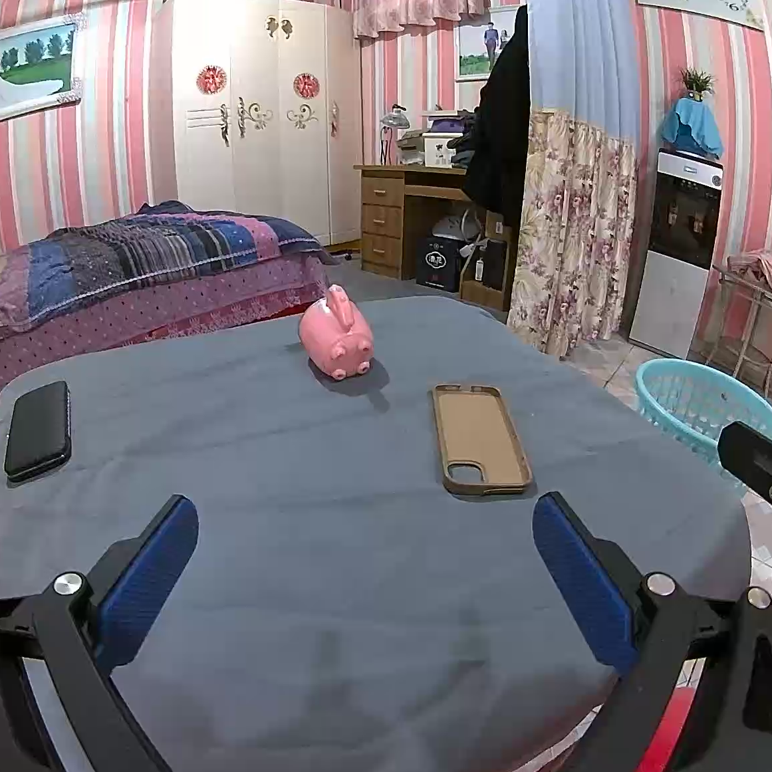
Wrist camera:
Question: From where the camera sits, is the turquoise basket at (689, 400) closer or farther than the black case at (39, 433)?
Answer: farther

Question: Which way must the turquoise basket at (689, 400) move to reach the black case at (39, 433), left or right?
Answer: left

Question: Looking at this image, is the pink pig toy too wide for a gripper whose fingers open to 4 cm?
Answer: Yes.

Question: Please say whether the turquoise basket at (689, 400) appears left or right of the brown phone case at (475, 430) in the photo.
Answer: right

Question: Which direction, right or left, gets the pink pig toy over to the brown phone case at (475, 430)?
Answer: right

